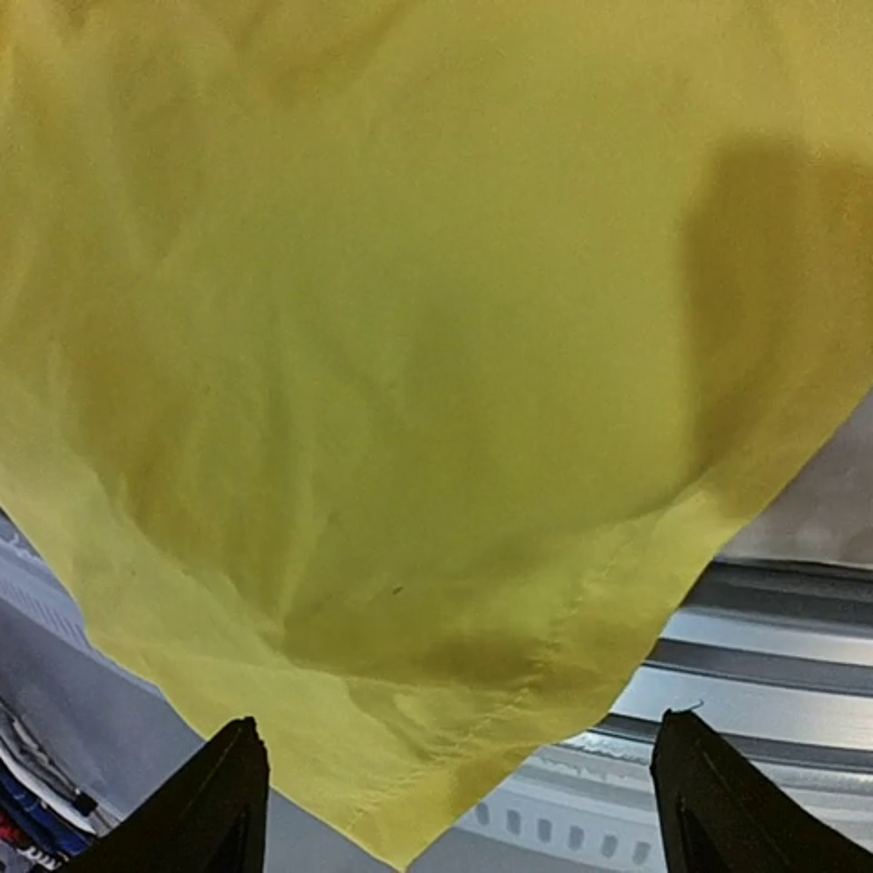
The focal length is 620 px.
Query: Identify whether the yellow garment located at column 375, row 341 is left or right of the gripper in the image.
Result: Left.
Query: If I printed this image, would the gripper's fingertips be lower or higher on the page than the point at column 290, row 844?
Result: Higher.
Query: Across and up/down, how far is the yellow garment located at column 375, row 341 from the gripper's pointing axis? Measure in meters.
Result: Left 0.015m and up 0.057m.
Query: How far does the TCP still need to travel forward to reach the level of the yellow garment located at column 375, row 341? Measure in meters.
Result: 0.041m.
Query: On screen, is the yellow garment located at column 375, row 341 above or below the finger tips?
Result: Above.
